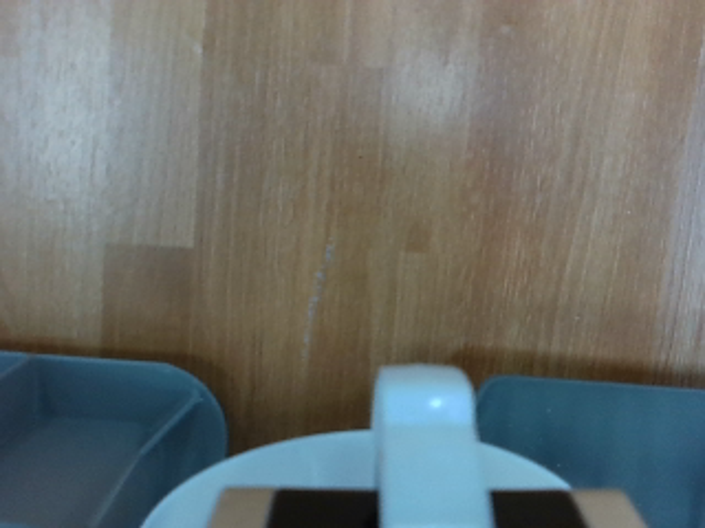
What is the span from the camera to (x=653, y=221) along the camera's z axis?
209 millimetres

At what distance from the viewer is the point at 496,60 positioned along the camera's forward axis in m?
0.201

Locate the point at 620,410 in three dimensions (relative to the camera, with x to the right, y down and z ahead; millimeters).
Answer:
(74, 43, 197)

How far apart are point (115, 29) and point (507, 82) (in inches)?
4.57

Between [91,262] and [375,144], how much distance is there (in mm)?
95

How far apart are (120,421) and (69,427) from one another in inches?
0.55

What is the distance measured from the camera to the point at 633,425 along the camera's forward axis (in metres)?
0.198

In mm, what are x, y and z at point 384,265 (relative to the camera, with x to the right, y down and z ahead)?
(6, 1, 211)

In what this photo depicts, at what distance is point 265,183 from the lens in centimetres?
20.6

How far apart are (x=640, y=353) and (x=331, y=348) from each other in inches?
3.88

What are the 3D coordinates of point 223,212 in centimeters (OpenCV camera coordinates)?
(-4.3, -1.6, 20.7)

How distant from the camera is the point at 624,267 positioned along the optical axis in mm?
212

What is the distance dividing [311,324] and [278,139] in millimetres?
58

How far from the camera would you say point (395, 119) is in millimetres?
203

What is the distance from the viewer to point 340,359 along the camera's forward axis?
216mm

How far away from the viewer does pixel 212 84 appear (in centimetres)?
20.1

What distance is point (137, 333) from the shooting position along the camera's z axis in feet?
0.698

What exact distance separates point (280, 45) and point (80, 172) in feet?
0.234
